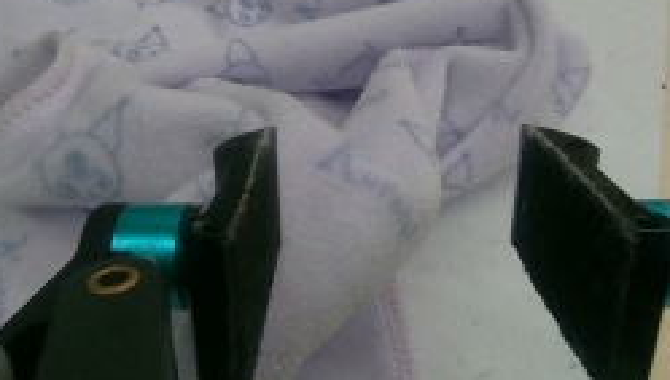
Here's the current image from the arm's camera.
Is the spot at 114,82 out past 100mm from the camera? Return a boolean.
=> True
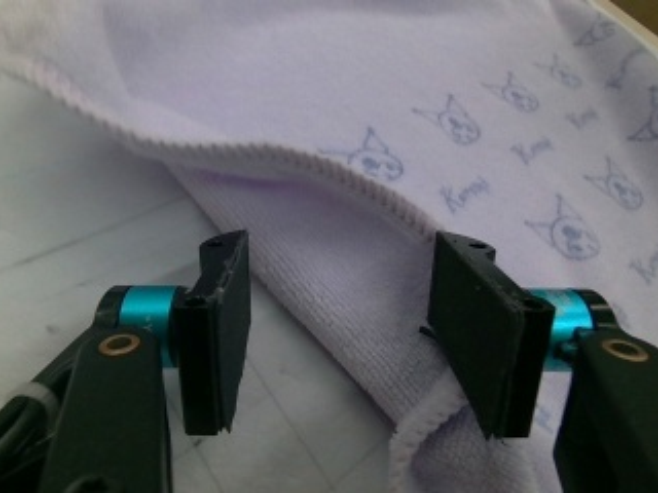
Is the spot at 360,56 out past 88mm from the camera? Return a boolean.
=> True
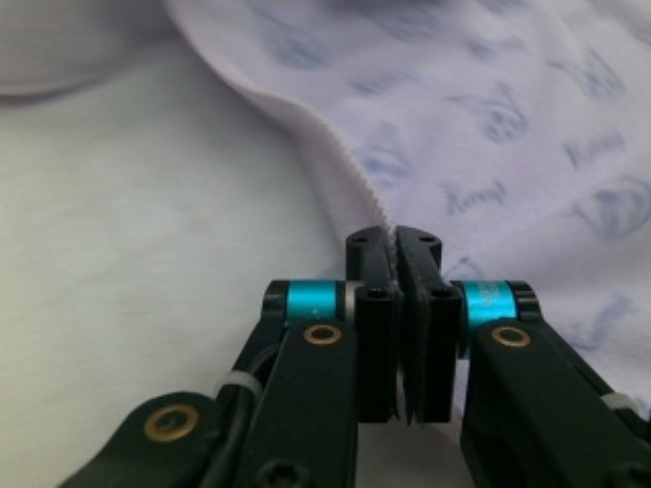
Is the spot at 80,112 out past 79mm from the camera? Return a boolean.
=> True
